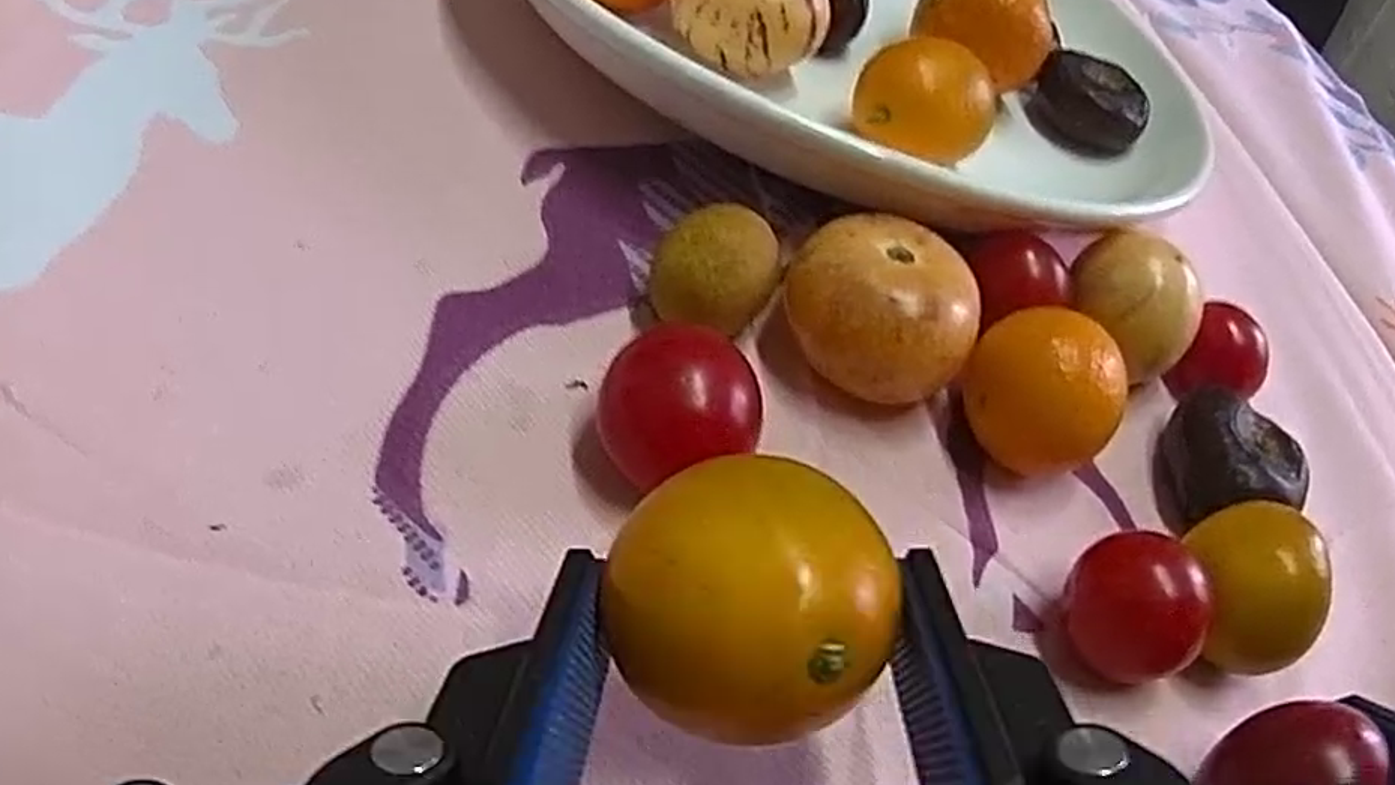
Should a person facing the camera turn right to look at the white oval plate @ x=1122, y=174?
no
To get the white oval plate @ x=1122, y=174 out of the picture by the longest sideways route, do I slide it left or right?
left
